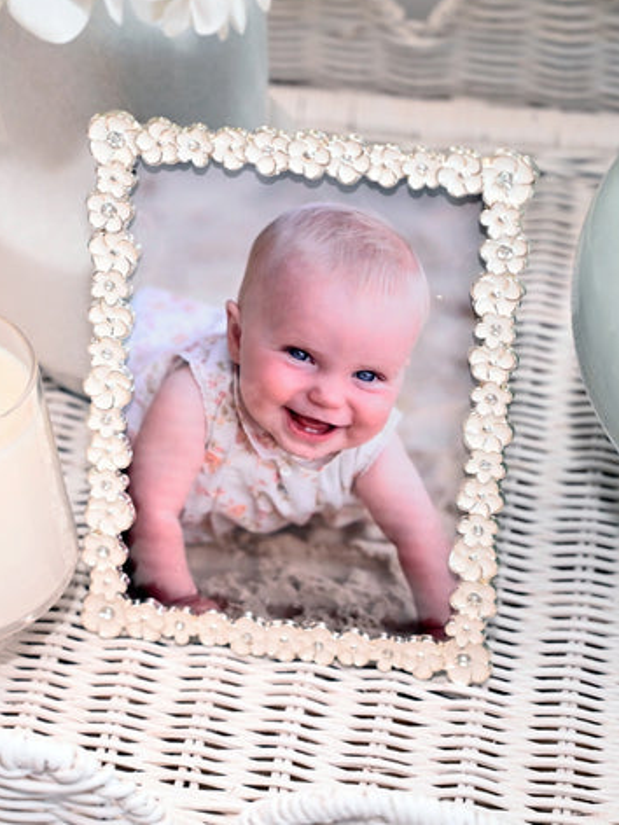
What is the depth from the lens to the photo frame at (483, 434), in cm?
57.3
